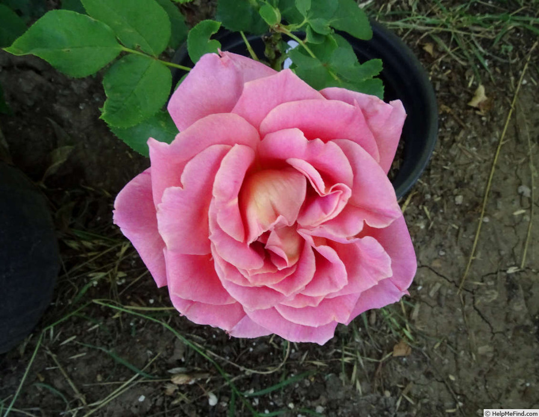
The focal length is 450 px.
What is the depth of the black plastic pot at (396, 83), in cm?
31.0
